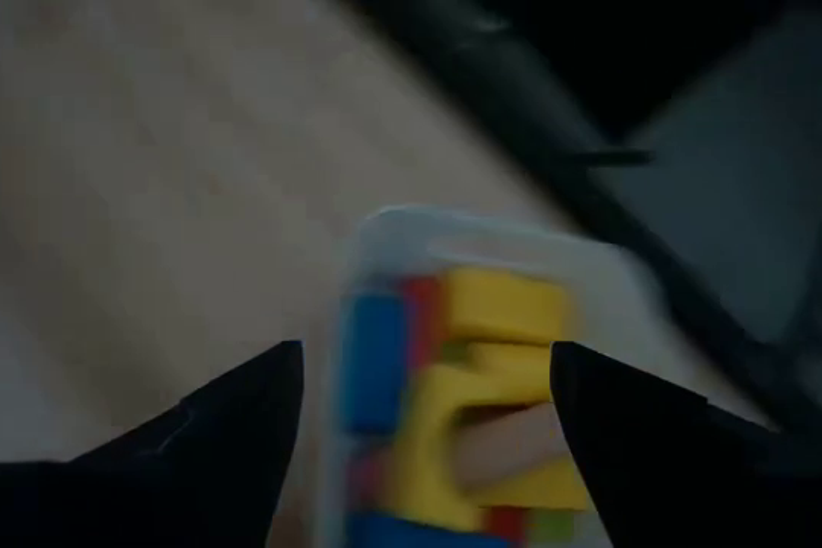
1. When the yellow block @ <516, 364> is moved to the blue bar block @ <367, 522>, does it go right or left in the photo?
left
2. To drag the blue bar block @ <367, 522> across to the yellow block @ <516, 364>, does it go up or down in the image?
up
